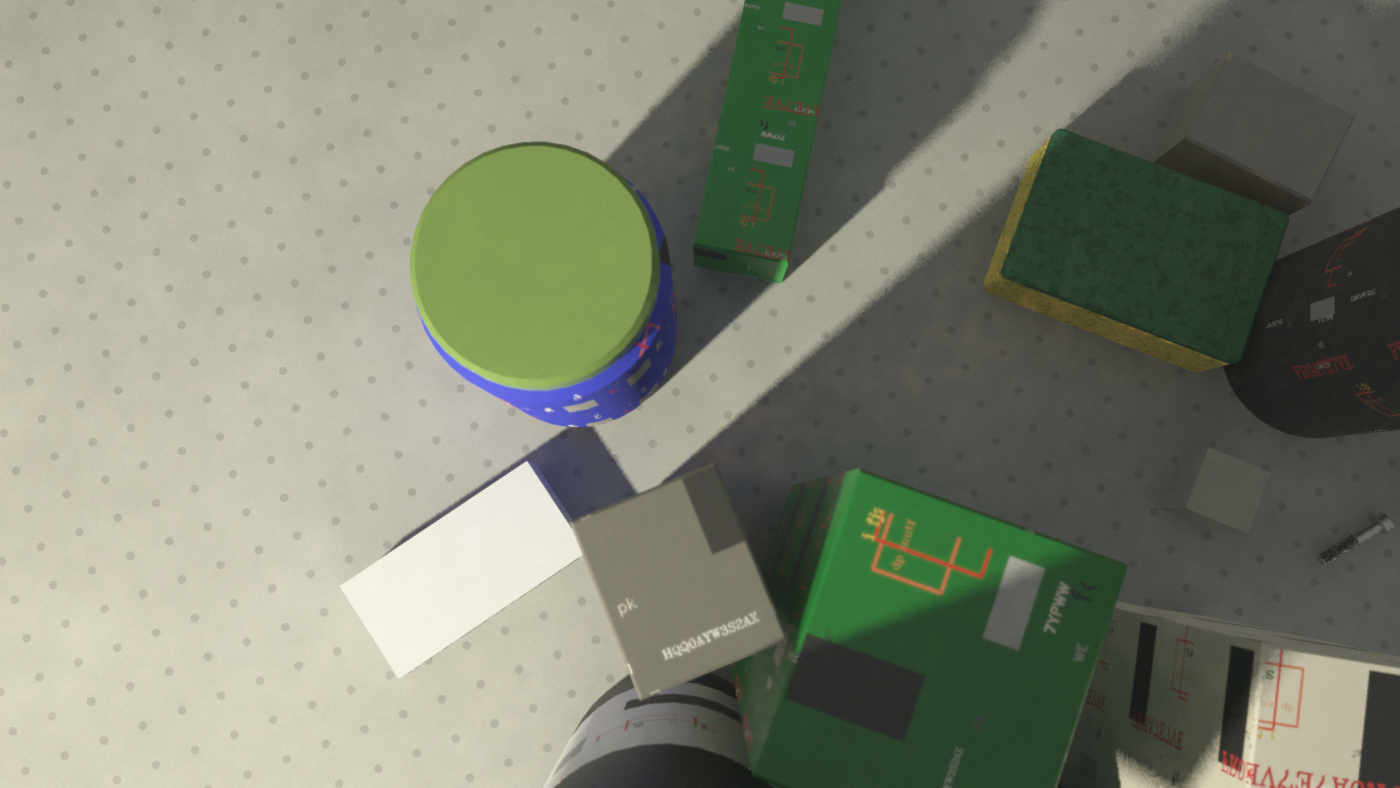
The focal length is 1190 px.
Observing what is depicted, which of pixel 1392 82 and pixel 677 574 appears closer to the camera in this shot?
pixel 677 574

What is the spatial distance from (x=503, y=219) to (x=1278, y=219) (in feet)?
0.98

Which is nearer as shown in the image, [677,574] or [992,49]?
[677,574]

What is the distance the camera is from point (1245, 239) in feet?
1.49

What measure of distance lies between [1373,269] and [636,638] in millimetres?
268

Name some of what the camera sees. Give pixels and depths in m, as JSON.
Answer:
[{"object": "bolt", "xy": [1357, 538], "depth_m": 0.474}, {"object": "jar", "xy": [547, 283], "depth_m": 0.351}]

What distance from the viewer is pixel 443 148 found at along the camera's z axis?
495 mm

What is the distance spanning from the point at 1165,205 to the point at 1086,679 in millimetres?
246

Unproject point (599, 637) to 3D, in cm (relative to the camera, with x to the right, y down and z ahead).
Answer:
(-4.0, 9.7, 47.6)

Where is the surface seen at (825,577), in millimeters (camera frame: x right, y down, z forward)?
(29, 42, 275)

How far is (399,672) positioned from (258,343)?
0.483ft

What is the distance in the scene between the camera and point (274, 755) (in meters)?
0.47

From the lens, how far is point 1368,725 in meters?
0.28

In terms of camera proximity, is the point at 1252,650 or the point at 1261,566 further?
the point at 1261,566

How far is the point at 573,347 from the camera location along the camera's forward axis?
1.145ft

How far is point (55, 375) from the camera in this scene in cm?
48.6

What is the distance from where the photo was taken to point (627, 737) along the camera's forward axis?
0.34m

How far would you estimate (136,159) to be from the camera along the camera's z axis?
0.49 metres
